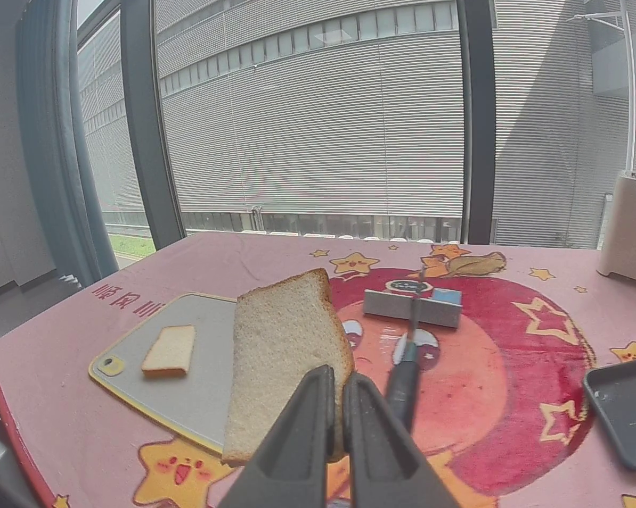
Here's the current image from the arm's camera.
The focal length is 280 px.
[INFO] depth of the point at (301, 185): 106.1 cm
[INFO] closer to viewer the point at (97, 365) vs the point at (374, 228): The point at (97, 365)
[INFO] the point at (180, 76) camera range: 109.0 cm
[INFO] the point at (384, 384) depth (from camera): 23.6 cm
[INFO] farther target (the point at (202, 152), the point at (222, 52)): The point at (202, 152)
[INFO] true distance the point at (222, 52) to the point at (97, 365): 118.7 cm
